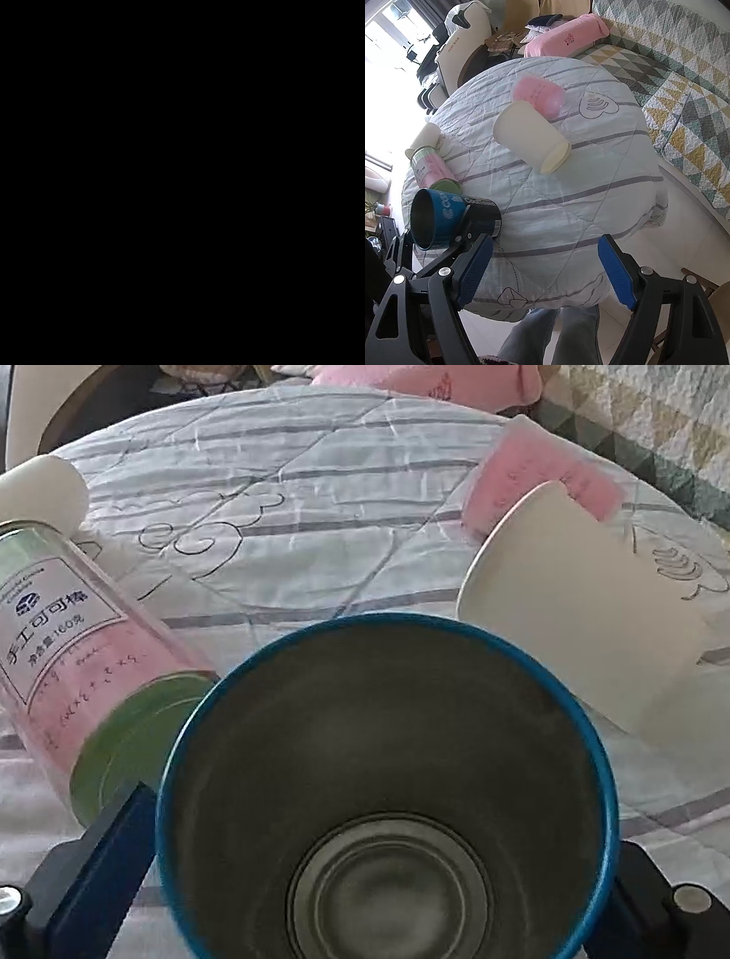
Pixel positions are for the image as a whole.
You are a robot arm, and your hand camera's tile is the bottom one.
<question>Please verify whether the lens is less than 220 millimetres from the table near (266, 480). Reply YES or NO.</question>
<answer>NO</answer>
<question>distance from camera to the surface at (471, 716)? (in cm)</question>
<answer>approx. 10.1 centimetres</answer>
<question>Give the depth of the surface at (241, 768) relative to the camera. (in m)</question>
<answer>approx. 0.095 metres</answer>
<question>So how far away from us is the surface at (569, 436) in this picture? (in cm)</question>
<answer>approx. 116.9 centimetres</answer>
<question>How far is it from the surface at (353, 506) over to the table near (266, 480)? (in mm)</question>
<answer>approx. 63 millimetres</answer>
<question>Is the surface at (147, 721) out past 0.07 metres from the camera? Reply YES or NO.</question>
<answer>YES</answer>
